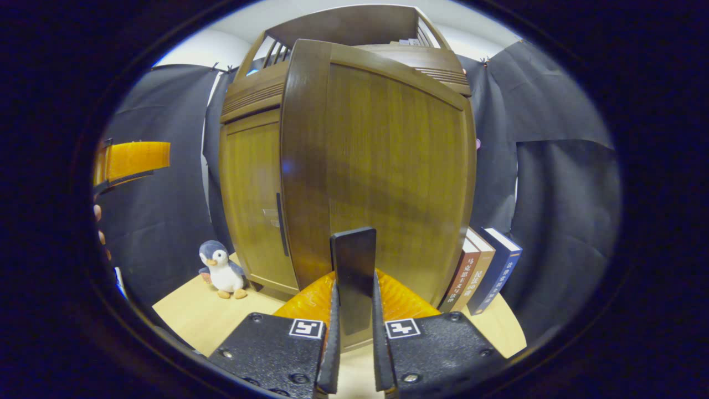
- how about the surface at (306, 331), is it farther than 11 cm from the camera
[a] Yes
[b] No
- b
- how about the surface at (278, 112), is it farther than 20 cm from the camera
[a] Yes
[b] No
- a
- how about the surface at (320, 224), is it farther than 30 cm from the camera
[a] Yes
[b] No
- b
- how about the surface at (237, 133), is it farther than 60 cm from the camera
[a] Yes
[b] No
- b
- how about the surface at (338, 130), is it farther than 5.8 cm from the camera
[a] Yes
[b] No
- a
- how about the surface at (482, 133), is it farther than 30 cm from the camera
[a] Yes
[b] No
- a
